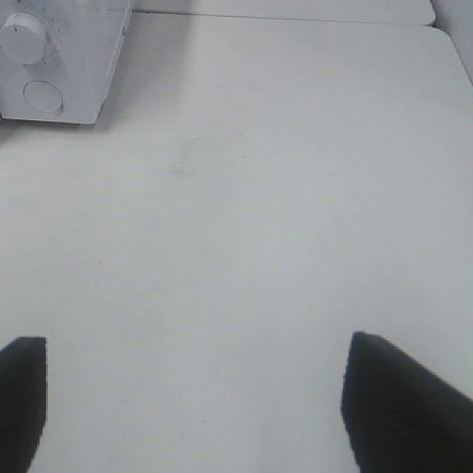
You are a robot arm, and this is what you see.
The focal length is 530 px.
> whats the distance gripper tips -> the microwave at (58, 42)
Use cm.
39.7 centimeters
